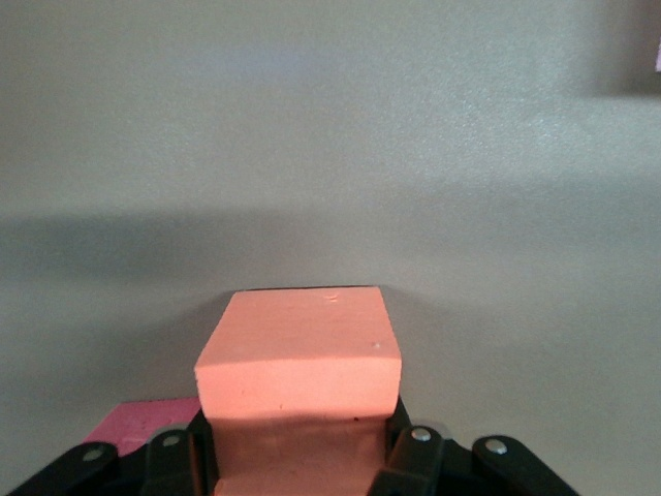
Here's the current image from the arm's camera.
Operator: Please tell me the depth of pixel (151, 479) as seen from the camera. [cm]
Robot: 9.0
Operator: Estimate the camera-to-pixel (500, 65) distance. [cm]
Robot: 16.2
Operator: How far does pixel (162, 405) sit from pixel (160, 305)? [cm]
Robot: 4.9
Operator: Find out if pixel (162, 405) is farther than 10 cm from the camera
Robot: yes
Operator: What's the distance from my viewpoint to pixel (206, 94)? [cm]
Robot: 16.5
